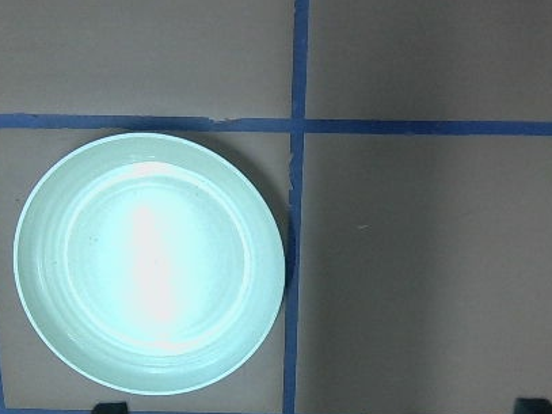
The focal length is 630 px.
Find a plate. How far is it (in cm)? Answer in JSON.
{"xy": [151, 261], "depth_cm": 47.6}
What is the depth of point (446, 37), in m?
0.435
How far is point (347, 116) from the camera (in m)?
0.451
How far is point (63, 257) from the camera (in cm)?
47.3
